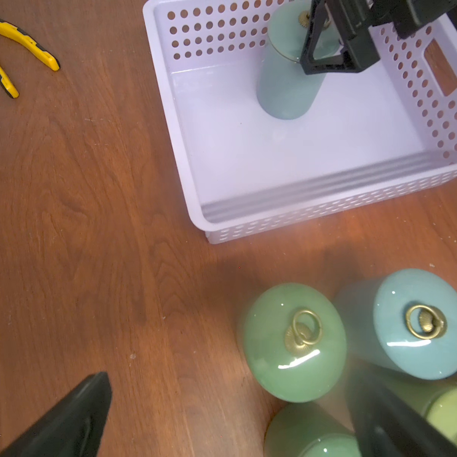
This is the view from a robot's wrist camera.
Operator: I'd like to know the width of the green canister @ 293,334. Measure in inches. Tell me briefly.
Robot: Measured across, the green canister @ 293,334 comes to 3.0 inches.
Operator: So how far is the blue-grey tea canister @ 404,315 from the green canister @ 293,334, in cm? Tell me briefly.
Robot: Going straight from the blue-grey tea canister @ 404,315 to the green canister @ 293,334 covers 9.0 centimeters.
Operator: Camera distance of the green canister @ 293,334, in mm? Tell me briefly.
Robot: From where the picture was taken, the green canister @ 293,334 is about 184 millimeters away.
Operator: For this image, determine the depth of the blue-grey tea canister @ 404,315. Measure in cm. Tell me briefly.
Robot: The z-distance from the camera to the blue-grey tea canister @ 404,315 is 19.6 centimeters.
